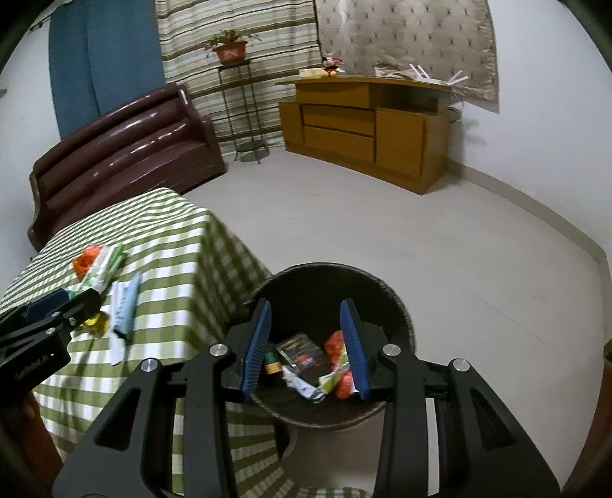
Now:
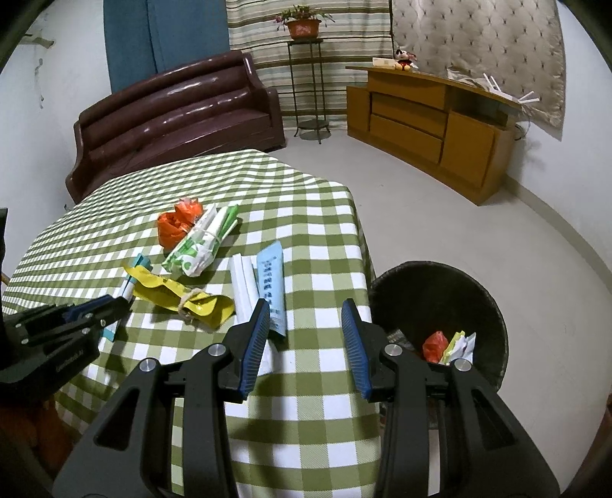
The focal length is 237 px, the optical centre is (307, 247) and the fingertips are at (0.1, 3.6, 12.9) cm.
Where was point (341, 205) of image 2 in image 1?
[195, 228]
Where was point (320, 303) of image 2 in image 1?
[153, 311]
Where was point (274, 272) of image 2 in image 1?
[130, 291]
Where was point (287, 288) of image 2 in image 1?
[137, 302]
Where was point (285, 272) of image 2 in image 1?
[139, 291]
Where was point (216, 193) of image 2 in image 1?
[122, 234]
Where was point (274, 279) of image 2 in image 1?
[128, 297]
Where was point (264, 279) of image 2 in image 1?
[122, 298]
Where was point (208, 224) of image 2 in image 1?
[102, 261]
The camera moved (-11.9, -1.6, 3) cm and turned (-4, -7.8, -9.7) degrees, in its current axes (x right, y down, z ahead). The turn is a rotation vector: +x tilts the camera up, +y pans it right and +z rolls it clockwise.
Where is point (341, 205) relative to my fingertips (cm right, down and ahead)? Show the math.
Match in image 1: (195, 228)
Lens distortion: too large to triangulate
Depth by eye ≈ 23.0 cm
Right of the camera ≈ 3.4 cm
Down from the camera ≈ -4.2 cm
Offset = (right, down, depth) − fingertips = (3.4, -4.2, 23.0) − (0.1, 3.6, 12.9) = (3.3, -7.8, 10.1) cm
Between the fingers? no
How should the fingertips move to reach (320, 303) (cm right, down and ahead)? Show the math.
Match in image 1: (153, 311)
Lens distortion: too large to triangulate
Depth by eye ≈ 15.0 cm
Right of the camera = (x − centre x) × depth / focal length = (320 − 307) × 15.0 / 237 = 0.8 cm
Down from the camera = (y − centre y) × depth / focal length = (303 − 247) × 15.0 / 237 = 3.5 cm
Offset = (right, down, depth) − fingertips = (0.8, 3.5, 15.0) − (0.1, 3.6, 12.9) = (0.7, -0.1, 2.1) cm
Between the fingers? no
